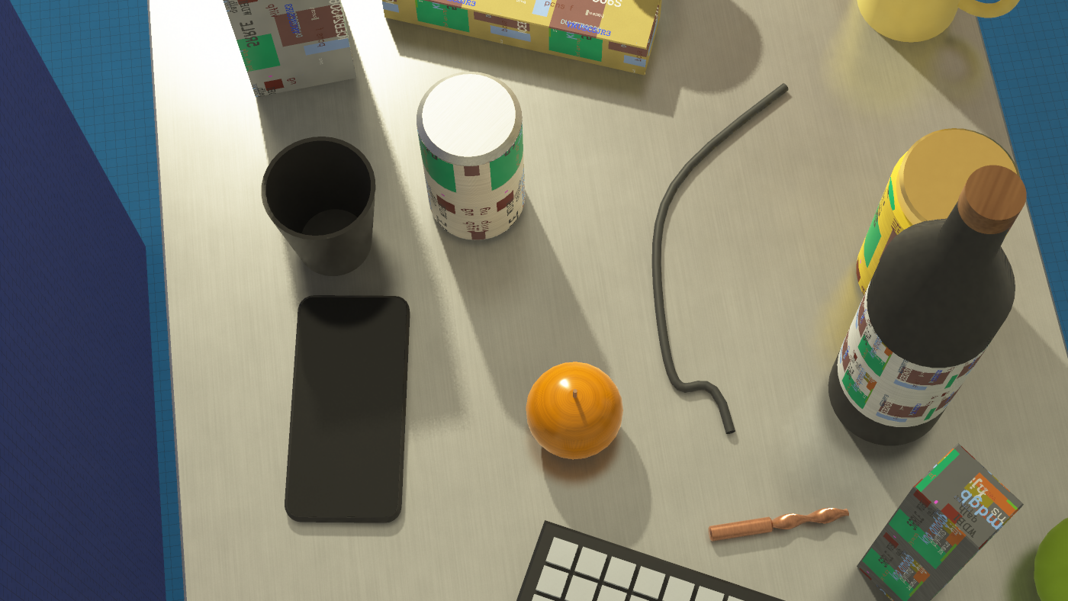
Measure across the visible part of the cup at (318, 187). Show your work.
Physical size ~ 9.3 cm
Edges: (318, 136), (318, 272)
Size in pixels = 272 - 136 = 136 px
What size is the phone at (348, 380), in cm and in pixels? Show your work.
Physical size ~ 15.4 cm
Edges: (342, 522), (352, 295)
Size in pixels = sqrt((352 - 342)**2 + (522 - 295)**2) = 227 px
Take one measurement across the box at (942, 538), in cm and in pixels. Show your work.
Physical size ~ 4.7 cm
Edges: (903, 500), (967, 562)
Size in pixels = sqrt((967 - 903)**2 + (562 - 500)**2) = 89 px
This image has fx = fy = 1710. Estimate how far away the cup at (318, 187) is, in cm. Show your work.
Depth = focal length * physical size / size in pixels = 1710 * 9.3 / 136 = 116.9 cm
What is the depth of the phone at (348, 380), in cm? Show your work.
Depth = focal length * physical size / size in pixels = 1710 * 15.4 / 227 = 116.0 cm
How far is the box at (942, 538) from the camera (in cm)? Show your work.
Depth = focal length * physical size / size in pixels = 1710 * 4.7 / 89 = 90.3 cm
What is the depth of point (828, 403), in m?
1.121
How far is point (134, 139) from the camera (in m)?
2.037
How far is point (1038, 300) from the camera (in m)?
1.146
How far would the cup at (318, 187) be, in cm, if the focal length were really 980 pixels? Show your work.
Depth = focal length * physical size / size in pixels = 980 * 9.3 / 136 = 67.0 cm
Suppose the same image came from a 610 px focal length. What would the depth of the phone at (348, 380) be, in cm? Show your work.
Depth = focal length * physical size / size in pixels = 610 * 15.4 / 227 = 41.4 cm
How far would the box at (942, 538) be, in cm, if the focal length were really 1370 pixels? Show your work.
Depth = focal length * physical size / size in pixels = 1370 * 4.7 / 89 = 72.3 cm
